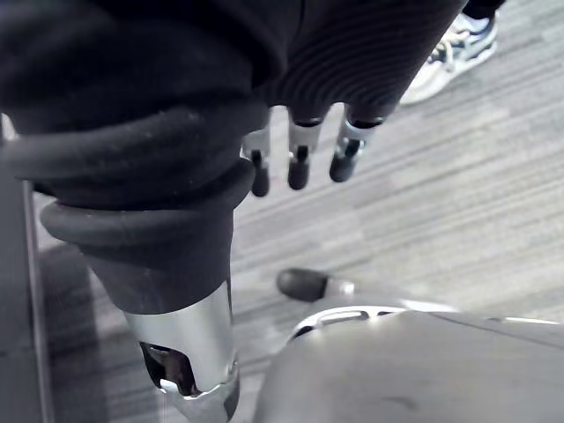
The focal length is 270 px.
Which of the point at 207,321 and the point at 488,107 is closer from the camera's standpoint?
the point at 207,321

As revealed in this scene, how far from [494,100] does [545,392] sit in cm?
57.4

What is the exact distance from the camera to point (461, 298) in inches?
18.55

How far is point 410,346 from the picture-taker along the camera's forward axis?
13.0cm

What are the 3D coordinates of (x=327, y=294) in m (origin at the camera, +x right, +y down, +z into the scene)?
(0.104, 0.142, 0.527)

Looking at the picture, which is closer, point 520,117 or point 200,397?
point 200,397

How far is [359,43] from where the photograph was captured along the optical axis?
0.064m

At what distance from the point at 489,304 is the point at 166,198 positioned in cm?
58.5

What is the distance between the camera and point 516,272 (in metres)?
0.453

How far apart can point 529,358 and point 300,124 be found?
0.142 metres

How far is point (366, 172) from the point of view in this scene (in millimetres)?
549

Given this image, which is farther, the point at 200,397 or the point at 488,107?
the point at 488,107

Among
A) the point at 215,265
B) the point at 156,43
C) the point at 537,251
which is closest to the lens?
the point at 156,43

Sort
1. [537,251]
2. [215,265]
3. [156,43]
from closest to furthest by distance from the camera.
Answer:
1. [156,43]
2. [215,265]
3. [537,251]

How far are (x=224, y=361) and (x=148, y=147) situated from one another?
0.216 ft

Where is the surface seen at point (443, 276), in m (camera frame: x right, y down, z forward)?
(0.308, 0.097, 0.484)

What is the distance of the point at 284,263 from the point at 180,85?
0.538 metres

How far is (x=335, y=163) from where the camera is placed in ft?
0.551

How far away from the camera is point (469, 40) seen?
457 mm

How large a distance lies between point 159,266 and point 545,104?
702 millimetres

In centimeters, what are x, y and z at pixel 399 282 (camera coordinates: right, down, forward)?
(23.6, 11.2, 50.2)

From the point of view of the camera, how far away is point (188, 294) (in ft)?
0.204

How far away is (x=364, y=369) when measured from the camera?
12.0cm
